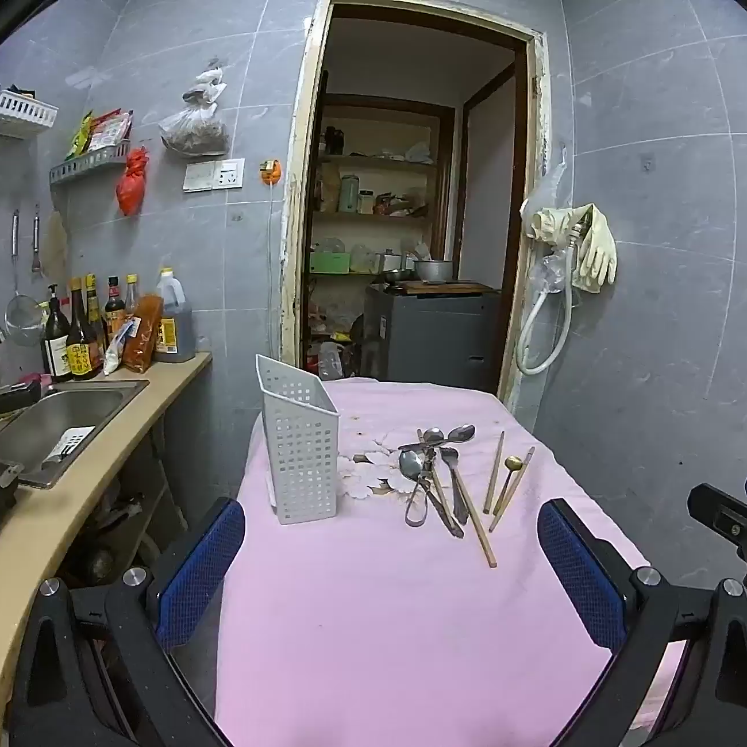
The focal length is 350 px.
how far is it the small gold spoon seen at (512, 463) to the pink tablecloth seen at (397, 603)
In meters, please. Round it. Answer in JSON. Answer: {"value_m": 0.31}
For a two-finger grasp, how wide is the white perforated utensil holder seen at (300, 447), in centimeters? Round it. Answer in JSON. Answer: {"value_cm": 7}
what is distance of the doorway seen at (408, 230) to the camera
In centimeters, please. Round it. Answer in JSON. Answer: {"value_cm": 214}
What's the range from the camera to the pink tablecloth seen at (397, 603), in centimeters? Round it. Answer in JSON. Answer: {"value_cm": 30}
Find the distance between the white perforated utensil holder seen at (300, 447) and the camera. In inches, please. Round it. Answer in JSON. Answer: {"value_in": 14}
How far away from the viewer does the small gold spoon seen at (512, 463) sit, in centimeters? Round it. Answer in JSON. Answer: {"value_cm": 53}
